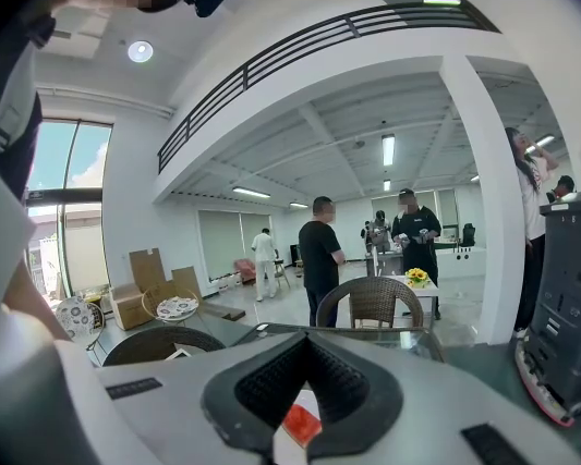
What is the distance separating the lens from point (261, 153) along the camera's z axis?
269.1 cm

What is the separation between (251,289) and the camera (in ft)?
13.966

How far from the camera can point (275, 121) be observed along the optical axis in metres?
1.934

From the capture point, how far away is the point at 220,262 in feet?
14.589

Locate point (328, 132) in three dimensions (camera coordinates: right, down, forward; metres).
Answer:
(0.511, -1.446, 2.145)

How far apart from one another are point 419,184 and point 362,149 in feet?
10.331

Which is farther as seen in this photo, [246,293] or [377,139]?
[246,293]

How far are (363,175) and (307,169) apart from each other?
5.514 ft

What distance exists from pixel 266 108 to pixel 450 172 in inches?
192.38

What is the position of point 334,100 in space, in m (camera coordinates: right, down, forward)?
(0.459, -1.547, 1.618)

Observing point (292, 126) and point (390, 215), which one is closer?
point (292, 126)

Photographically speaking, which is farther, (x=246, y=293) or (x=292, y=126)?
(x=246, y=293)

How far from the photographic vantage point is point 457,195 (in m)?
3.649

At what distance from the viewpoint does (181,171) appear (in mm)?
2273

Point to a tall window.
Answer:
(64, 207)

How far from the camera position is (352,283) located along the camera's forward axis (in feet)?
2.962

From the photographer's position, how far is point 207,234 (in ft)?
13.956

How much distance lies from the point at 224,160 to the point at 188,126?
0.969 meters
